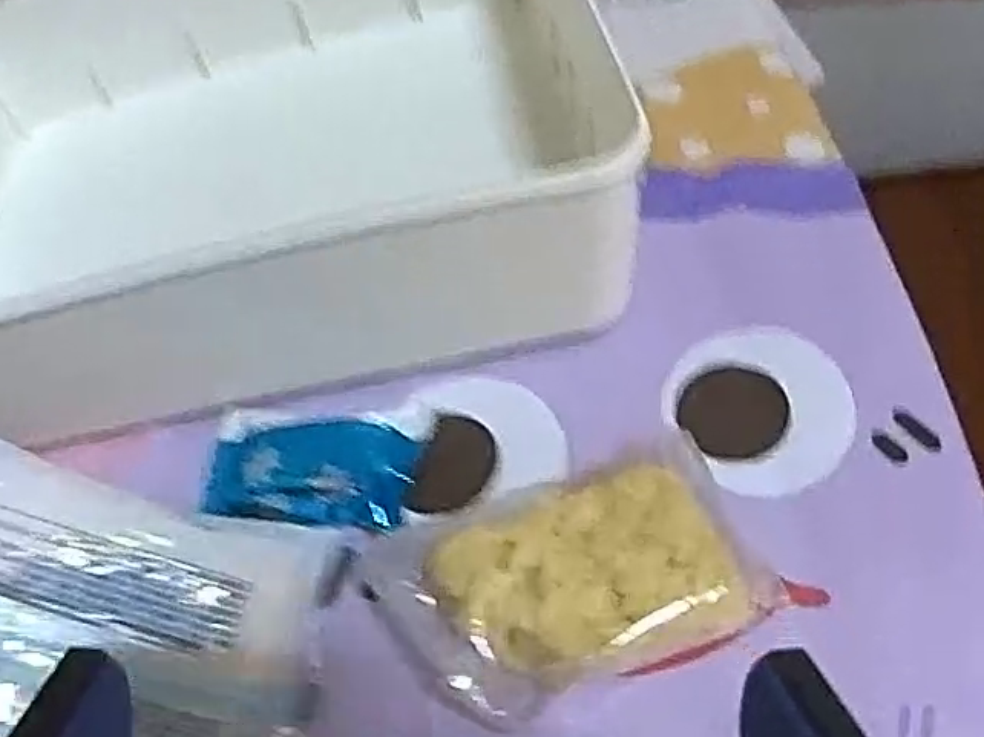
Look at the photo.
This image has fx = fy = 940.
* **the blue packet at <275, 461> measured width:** 3.7 centimeters
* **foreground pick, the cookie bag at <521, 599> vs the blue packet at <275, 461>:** The cookie bag
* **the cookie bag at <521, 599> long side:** 10.2 centimeters
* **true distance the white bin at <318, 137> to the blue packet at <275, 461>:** 19.1 centimeters
